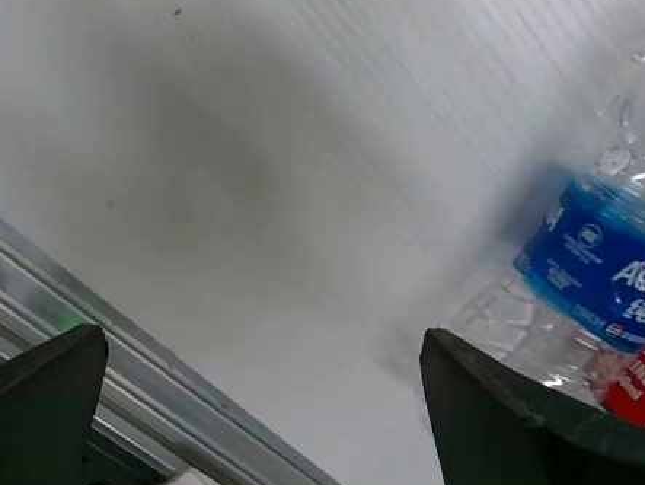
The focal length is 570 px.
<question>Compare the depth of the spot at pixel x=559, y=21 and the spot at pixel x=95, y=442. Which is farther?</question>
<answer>The spot at pixel x=95, y=442.</answer>
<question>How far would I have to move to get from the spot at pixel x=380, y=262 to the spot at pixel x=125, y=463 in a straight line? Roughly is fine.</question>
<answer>Approximately 20 centimeters.</answer>
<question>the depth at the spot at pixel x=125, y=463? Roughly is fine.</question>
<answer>Approximately 33 centimeters.</answer>
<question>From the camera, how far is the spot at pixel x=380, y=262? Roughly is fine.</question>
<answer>Approximately 27 centimeters.</answer>
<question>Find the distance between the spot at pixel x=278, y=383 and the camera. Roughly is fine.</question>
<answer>Approximately 30 centimeters.</answer>
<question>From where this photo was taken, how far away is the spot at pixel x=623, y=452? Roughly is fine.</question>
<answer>Approximately 7 centimeters.</answer>
